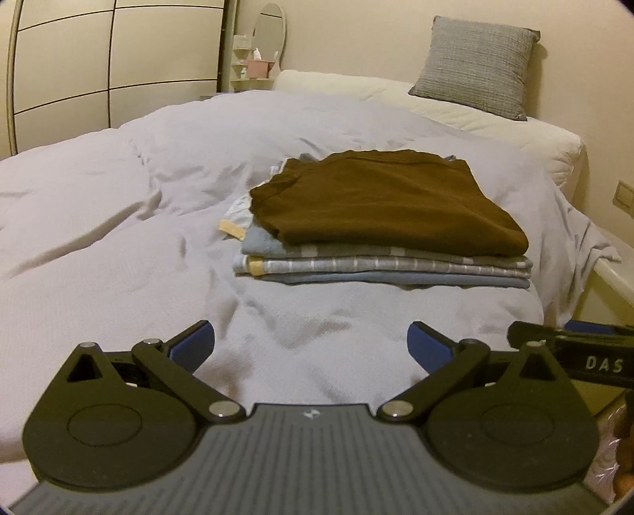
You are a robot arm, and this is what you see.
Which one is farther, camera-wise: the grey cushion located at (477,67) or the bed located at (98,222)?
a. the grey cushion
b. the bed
a. the grey cushion
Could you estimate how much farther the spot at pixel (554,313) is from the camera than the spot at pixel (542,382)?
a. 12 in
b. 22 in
a. 12 in
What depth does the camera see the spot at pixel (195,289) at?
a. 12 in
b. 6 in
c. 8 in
c. 8 in
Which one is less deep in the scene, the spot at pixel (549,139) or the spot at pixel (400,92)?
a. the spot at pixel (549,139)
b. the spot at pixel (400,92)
a. the spot at pixel (549,139)
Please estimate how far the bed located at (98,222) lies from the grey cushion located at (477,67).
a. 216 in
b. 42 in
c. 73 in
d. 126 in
b. 42 in
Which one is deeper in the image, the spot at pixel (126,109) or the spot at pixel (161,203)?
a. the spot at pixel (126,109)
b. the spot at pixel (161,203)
a. the spot at pixel (126,109)
